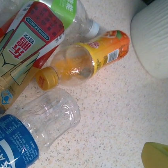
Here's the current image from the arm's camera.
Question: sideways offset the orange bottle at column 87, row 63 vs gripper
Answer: right: 3 cm

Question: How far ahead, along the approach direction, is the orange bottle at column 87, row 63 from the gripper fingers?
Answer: 15 cm

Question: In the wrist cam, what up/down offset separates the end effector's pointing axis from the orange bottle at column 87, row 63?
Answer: up: 1 cm

